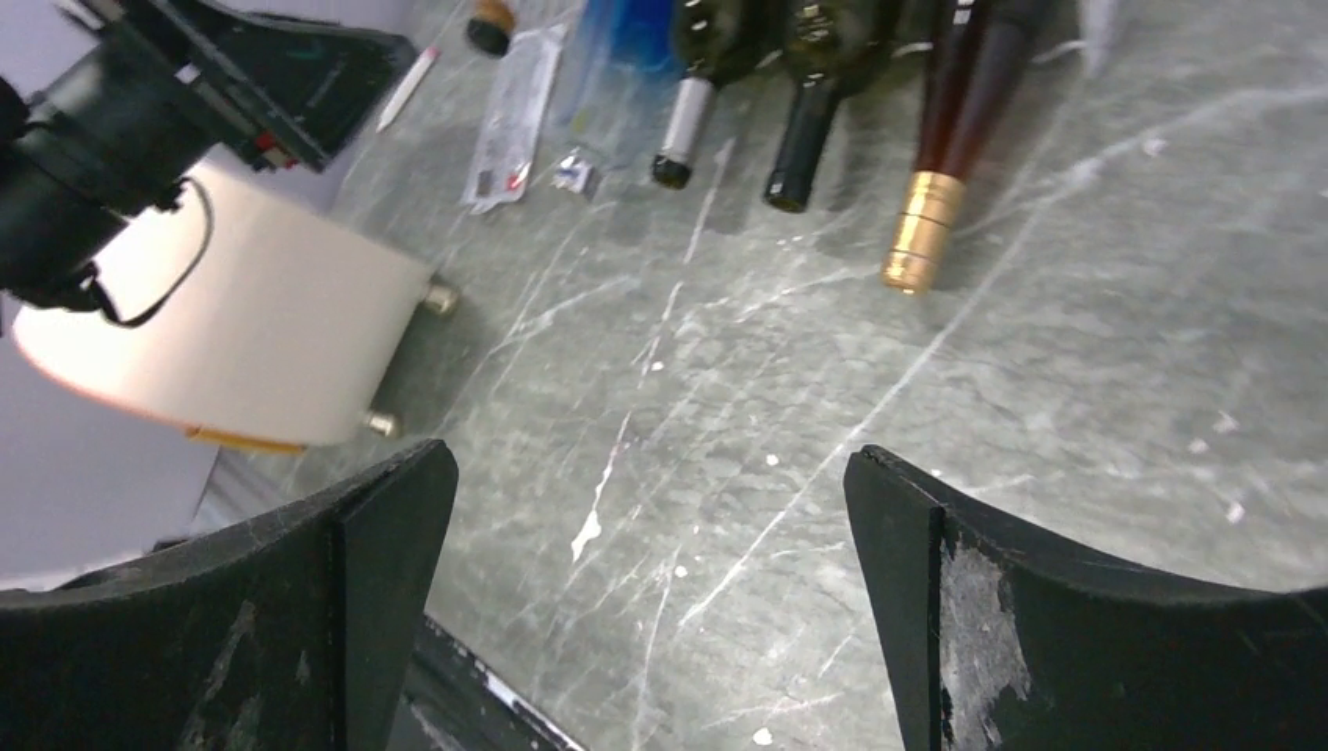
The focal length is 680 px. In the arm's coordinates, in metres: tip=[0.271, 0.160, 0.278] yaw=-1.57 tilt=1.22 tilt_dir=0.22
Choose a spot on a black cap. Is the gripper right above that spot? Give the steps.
Black cap: pixel (671, 172)
Spot straight below the gripper: (920, 528)
Gap right in the image ≈ -0.126 m
Gap up in the image ≈ 0.233 m
Image right, in the arm's axes = (cos(yaw), sin(yaw)) = (cos(-1.57), sin(-1.57)) = (0.001, -1.000)
Image up, in the arm's axes = (-sin(yaw), cos(yaw)) = (1.000, 0.001)
Move = gap right × image right + gap up × image up = -0.126 × (0.001, -1.000) + 0.233 × (1.000, 0.001) = (0.233, 0.126) m
New position = tip + move = (0.271, 0.160) + (0.233, 0.126) = (0.504, 0.286) m
Length of the move = √(0.233² + 0.126²) = 0.265 m
Lined up (within 0.02 m)? 0.265 ≥ 0.02, so no
